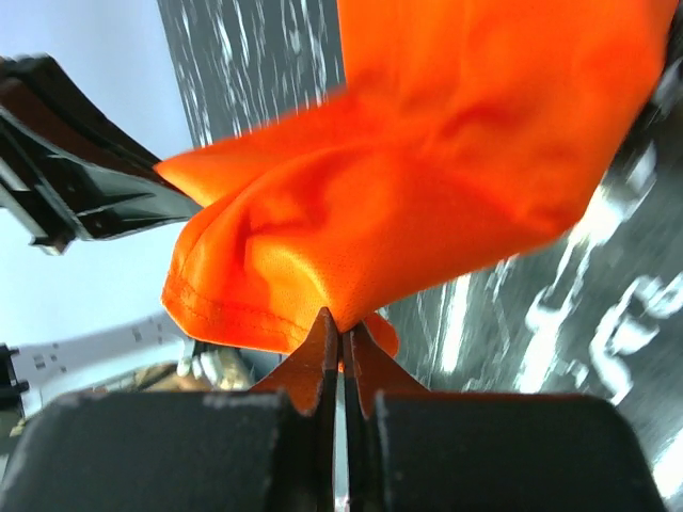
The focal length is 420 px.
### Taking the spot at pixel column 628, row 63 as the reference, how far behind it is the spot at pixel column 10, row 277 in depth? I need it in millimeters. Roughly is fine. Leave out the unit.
535

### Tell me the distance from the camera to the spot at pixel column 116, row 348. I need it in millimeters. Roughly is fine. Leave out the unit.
514

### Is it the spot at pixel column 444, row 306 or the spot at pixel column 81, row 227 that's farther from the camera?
spot at pixel column 444, row 306

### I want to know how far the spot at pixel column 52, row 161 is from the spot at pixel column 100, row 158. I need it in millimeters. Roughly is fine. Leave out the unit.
25

